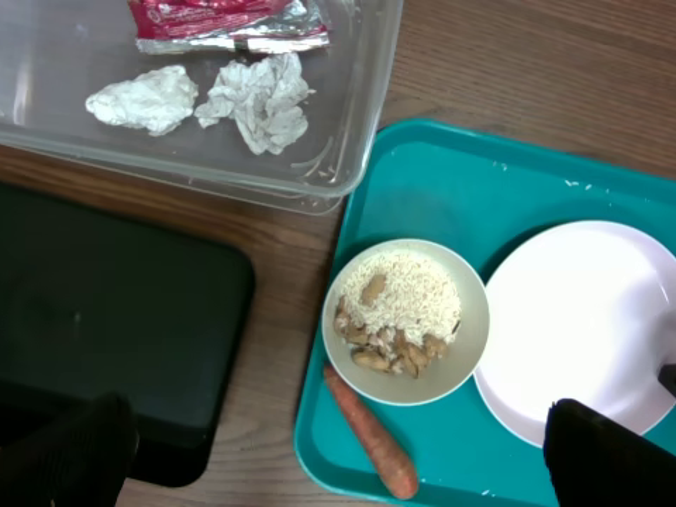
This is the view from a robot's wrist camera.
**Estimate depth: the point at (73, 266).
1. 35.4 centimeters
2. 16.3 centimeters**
1. 35.4 centimeters

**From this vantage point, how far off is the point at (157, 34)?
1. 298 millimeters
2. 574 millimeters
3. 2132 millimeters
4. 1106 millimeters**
1. 298 millimeters

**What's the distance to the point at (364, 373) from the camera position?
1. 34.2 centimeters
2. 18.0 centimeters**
1. 34.2 centimeters

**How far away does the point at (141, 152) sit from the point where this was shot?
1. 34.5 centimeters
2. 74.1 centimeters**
1. 34.5 centimeters

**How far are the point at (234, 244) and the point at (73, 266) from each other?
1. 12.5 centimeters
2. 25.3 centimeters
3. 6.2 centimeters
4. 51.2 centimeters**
1. 12.5 centimeters

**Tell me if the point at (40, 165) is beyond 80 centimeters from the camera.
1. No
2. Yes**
1. No

